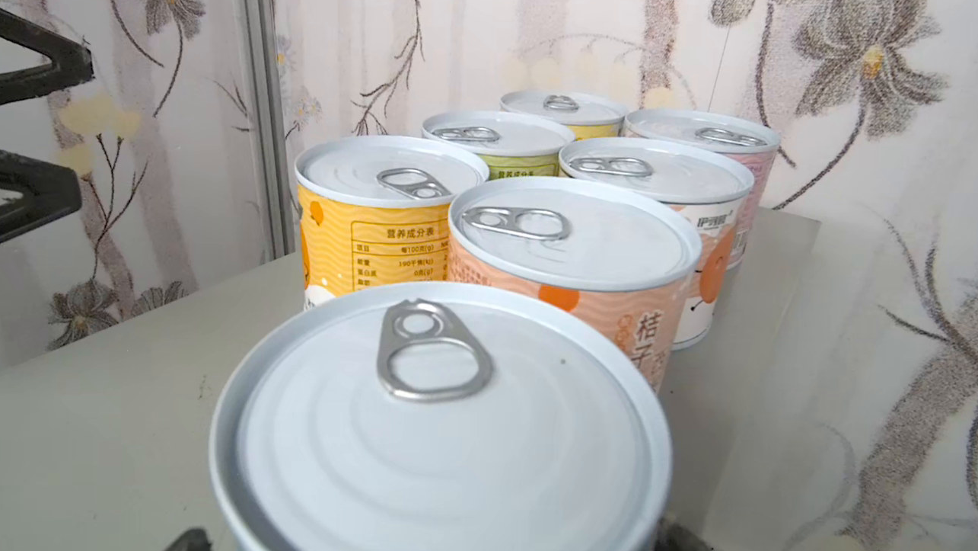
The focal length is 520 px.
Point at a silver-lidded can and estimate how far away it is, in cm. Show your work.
Position in the image: (588, 114)
Opposite edges: (501, 101), (621, 123)
Size in the image = √((621 - 501)² + (123 - 101)²) = 122 px
Actual size ≈ 7.4 cm
Distance = focal length × actual size / size in the image = 520 × 7.4 / 122 = 31.5 cm
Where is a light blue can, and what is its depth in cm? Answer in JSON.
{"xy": [441, 447], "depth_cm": 8.2}
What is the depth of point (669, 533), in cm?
8.6
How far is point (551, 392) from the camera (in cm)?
9.3
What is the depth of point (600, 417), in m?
0.088
